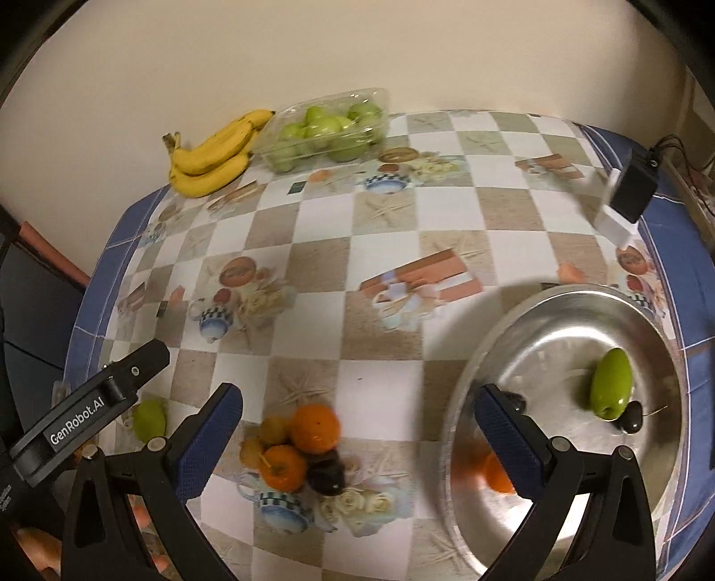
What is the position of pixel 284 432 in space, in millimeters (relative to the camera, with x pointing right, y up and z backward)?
(-55, -96, -190)

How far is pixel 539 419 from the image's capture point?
0.16m

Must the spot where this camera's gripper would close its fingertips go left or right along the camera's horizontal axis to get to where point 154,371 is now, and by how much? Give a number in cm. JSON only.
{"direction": "left", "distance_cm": 12.0}

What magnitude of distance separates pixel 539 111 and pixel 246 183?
1.635ft

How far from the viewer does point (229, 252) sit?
1.015 feet

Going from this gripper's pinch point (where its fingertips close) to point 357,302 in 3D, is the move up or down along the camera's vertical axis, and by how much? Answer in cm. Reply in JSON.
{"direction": "up", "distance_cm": 4.1}

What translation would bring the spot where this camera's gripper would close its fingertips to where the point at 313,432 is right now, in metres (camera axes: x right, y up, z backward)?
(-0.031, -0.050, -0.045)

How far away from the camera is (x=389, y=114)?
0.36m

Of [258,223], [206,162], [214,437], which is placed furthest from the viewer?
[206,162]

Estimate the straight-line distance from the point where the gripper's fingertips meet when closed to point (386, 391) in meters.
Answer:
0.08

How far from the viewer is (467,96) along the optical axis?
0.31 m

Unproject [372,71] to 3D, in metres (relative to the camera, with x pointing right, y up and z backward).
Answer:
(0.024, 0.354, -0.298)

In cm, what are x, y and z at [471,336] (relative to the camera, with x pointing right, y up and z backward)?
(9.1, -2.3, -20.2)

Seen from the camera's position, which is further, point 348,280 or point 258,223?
point 258,223

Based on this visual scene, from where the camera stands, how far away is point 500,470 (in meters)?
0.13

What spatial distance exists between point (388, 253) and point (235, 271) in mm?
174

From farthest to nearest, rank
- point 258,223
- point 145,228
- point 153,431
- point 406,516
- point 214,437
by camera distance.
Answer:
point 145,228
point 258,223
point 153,431
point 406,516
point 214,437

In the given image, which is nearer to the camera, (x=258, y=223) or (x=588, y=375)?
(x=588, y=375)

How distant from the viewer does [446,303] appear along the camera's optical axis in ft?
0.71

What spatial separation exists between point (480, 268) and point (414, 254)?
61mm

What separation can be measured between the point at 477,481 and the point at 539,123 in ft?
1.53

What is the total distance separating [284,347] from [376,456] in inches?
4.83

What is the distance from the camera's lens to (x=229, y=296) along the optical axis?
0.918 feet

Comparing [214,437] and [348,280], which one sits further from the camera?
[348,280]

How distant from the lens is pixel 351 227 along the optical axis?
27.4cm

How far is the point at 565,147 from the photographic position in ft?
0.83

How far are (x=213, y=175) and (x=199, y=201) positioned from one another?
56 mm
